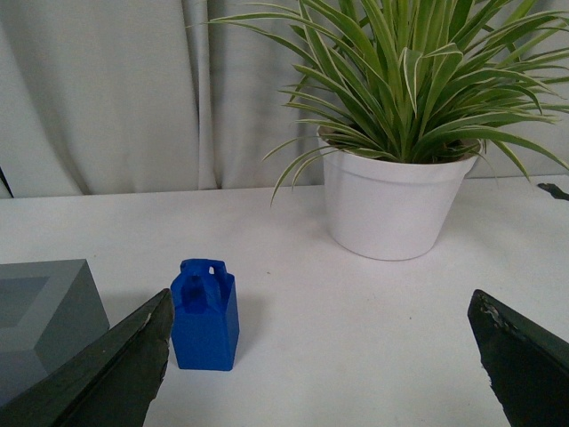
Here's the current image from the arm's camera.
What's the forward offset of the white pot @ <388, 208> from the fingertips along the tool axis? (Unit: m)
0.249
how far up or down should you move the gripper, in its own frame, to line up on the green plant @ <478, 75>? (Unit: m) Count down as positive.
-0.026
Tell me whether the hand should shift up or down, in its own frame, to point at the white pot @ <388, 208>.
down
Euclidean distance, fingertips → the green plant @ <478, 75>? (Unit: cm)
28.3
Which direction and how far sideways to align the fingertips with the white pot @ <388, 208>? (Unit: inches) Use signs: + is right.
3.9
